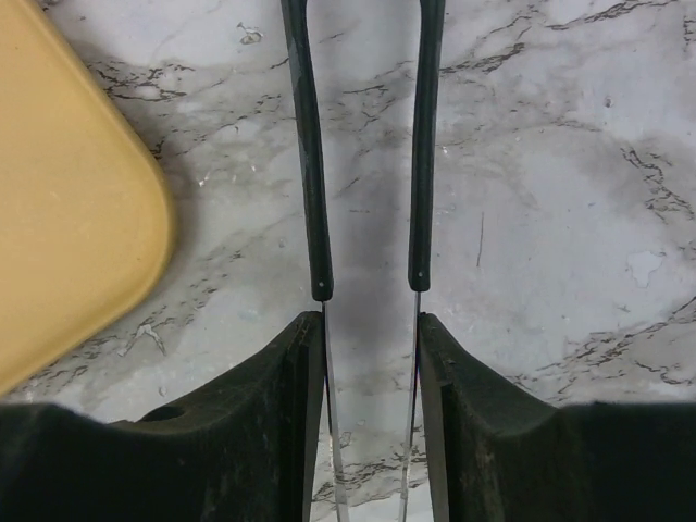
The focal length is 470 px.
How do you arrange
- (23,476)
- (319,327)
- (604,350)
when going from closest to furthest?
(23,476) < (319,327) < (604,350)

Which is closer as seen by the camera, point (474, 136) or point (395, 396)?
point (474, 136)

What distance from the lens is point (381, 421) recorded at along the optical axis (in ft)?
0.603

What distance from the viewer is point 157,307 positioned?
16.9cm

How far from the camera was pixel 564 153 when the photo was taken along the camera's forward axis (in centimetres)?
16.5

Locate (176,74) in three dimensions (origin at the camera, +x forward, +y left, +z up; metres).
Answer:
(0.153, 0.054, 0.059)

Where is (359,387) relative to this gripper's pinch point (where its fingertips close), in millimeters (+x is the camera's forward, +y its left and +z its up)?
(31, 3, -29)

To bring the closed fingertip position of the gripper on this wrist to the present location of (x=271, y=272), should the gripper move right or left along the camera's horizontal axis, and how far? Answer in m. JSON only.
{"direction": "left", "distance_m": 0.034}

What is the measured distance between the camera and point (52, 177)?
0.154 metres

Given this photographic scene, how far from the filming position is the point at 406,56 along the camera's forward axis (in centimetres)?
15.5

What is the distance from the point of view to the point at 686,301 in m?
0.180

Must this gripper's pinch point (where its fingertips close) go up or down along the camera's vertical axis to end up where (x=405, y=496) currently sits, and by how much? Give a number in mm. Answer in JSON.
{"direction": "down", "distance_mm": 77}

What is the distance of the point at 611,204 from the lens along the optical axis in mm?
170

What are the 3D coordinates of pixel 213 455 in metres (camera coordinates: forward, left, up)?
(0.058, 0.016, -0.023)

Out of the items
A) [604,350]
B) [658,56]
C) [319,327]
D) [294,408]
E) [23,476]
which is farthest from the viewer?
[604,350]

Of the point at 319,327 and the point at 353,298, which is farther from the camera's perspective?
the point at 353,298

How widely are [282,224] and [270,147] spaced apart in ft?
0.085

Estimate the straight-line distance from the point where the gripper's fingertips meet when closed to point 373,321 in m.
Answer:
0.026

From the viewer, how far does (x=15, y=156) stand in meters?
0.152

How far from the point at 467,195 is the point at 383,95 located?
0.045 metres

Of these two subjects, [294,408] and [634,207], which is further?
[634,207]

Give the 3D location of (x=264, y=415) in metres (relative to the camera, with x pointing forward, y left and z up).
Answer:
(0.080, 0.014, -0.026)

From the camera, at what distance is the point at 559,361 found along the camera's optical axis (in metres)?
0.182

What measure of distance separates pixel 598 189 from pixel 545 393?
0.273 feet

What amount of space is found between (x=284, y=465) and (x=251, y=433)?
0.026 meters

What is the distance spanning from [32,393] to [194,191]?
0.092 metres

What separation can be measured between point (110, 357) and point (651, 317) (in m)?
0.207
